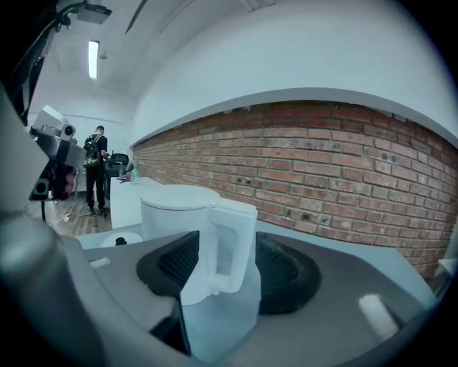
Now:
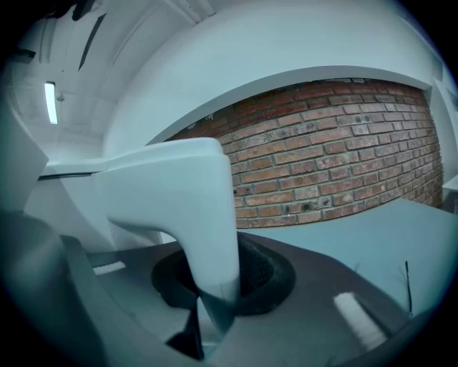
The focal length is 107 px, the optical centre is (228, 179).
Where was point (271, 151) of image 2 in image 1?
[293, 157]
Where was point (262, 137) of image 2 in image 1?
[289, 141]
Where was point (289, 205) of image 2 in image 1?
[291, 209]
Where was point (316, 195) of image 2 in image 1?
[318, 210]
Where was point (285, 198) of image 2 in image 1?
[290, 202]
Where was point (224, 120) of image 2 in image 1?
[259, 115]
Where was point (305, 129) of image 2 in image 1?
[330, 147]
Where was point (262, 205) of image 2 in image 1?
[268, 201]
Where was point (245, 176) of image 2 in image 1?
[262, 171]
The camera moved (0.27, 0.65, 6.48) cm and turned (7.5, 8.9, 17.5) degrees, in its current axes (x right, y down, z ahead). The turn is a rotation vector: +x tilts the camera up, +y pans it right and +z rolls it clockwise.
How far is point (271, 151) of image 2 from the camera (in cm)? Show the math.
Same point in image 1: (293, 157)
Lens distortion: too large to triangulate
Depth ≈ 47.4 cm
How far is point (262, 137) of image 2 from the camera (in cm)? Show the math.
Same point in image 1: (289, 141)
Lens distortion: too large to triangulate
Depth ≈ 48.8 cm
